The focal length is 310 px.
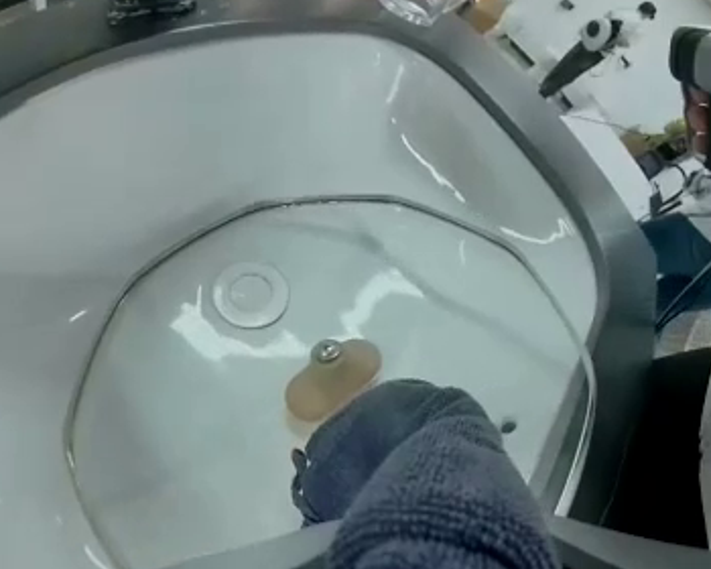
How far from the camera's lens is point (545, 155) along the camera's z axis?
0.26m

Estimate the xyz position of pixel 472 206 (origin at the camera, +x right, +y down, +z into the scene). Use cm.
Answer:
(10.9, -8.0, 28.7)

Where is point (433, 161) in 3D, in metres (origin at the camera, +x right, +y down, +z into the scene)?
(0.071, -0.124, 0.298)

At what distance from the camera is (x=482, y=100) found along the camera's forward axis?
269mm

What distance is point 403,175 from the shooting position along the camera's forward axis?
29.9 centimetres

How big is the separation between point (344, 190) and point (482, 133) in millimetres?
141

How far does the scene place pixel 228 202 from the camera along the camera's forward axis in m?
0.25

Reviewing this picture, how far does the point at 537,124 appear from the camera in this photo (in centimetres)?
28.9

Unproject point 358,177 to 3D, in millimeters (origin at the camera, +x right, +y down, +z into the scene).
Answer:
(0, -100, 297)

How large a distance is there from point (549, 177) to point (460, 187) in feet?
0.29

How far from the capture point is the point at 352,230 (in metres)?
0.29

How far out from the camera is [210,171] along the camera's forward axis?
0.22 metres

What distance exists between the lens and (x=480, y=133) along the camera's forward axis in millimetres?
276

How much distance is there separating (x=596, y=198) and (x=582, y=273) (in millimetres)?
118

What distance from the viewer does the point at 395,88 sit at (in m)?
0.28
